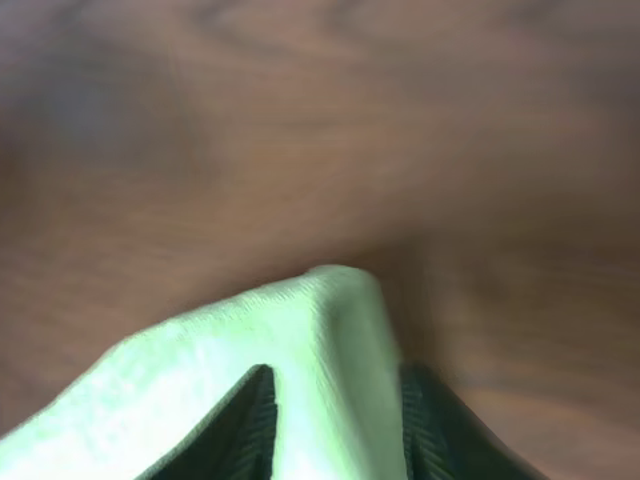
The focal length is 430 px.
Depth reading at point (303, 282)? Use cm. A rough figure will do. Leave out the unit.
20

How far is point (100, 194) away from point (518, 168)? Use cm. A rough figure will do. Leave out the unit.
24

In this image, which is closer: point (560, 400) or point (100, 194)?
point (560, 400)

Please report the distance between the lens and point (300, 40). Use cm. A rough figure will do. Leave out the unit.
26

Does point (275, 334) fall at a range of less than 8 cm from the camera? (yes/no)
No

